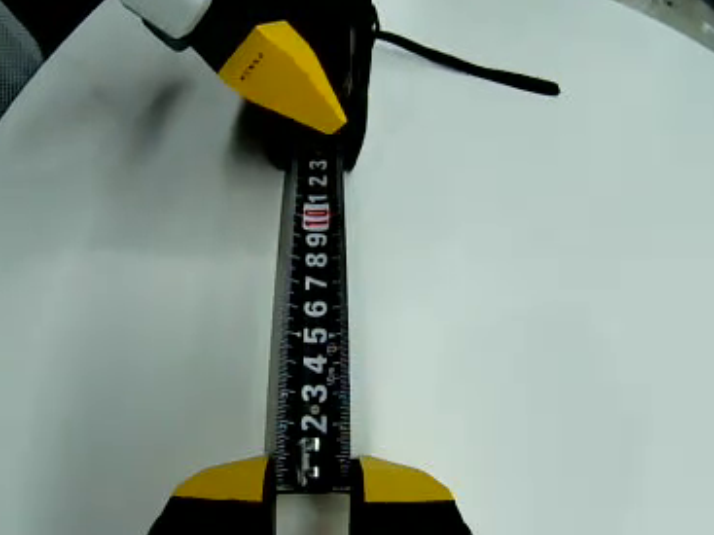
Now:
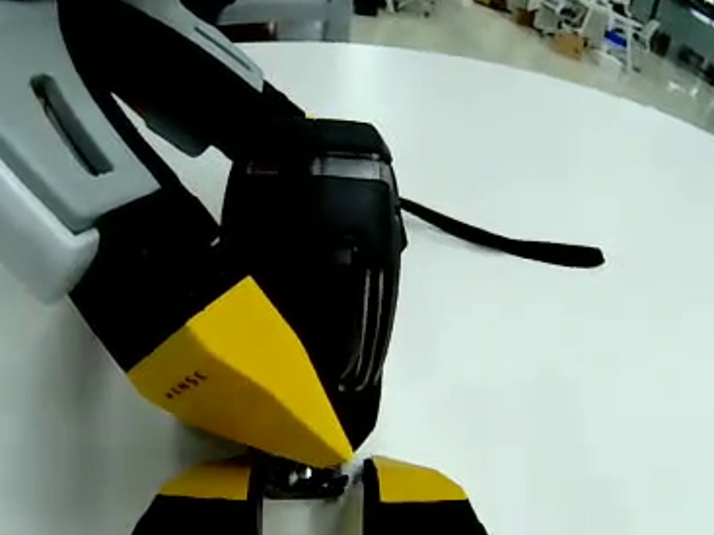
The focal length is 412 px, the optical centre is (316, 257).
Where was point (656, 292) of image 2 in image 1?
[615, 127]
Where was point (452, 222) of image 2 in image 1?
[434, 53]
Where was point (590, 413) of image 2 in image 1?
[541, 182]
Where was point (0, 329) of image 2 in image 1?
[79, 129]
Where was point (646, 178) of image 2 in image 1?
[625, 57]
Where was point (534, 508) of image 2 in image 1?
[490, 232]
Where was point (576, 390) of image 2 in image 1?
[529, 165]
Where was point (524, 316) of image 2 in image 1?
[487, 113]
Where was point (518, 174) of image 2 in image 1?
[497, 33]
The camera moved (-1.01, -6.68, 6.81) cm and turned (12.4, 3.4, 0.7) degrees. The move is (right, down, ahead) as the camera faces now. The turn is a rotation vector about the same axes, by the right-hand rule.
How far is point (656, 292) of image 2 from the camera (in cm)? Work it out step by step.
Same point in image 1: (615, 127)
Lens distortion: too large to triangulate
Depth ≈ 19.3 cm
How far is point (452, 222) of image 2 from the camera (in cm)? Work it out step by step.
Same point in image 1: (434, 53)
Lens distortion: too large to triangulate
Depth ≈ 21.8 cm
